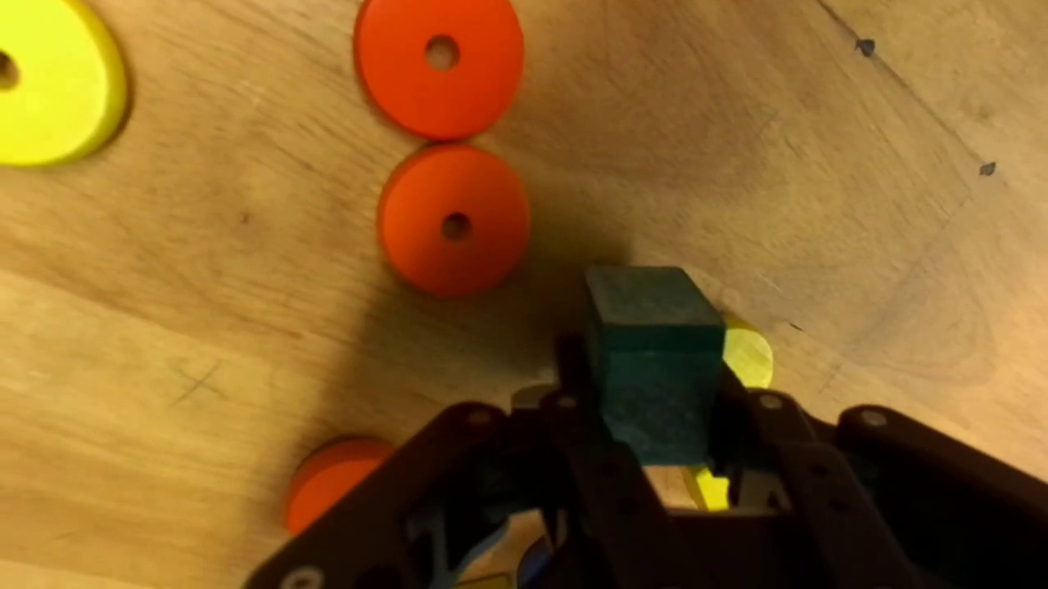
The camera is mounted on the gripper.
If a wiper moved leftward across the whole photo, which would it pass later, the green block near (657, 328) or the yellow disc near (63, 78)?
the yellow disc
With a gradient filter shading the lower part of the frame, which of the green block near (657, 328) or the yellow disc near (63, 78) receives heavier shading?
the green block
If things can only be pushed rightward in the camera's view, which of the green block near (657, 328) or the yellow disc near (63, 78) should be pushed to widen the gap between them?
the green block
